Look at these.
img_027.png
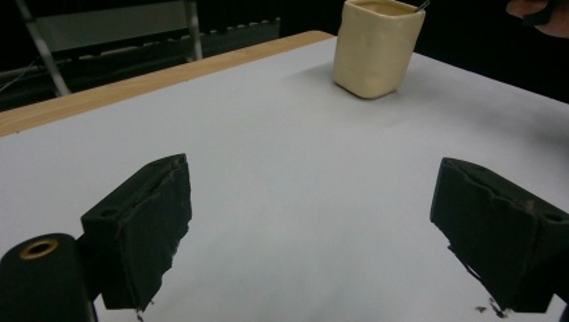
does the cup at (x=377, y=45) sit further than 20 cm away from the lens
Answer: Yes
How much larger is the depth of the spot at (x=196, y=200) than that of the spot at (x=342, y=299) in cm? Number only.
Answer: 5.7
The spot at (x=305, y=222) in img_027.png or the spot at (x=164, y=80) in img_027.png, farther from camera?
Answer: spot at (x=164, y=80) in img_027.png
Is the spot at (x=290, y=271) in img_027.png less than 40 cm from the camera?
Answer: Yes
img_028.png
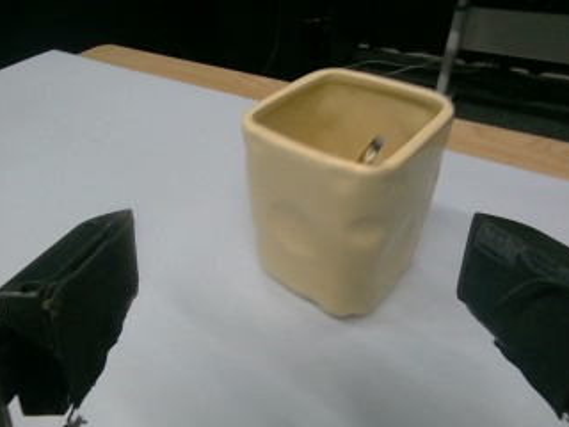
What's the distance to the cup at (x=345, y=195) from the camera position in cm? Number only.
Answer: 16.1
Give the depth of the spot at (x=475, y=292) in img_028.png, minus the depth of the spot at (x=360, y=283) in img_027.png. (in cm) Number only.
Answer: -11.6
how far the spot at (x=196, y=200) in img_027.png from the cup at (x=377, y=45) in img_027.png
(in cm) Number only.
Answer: 27.7
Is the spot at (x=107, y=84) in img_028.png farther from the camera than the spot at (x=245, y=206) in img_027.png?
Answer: Yes
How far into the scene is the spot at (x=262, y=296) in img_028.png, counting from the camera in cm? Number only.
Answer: 24.4
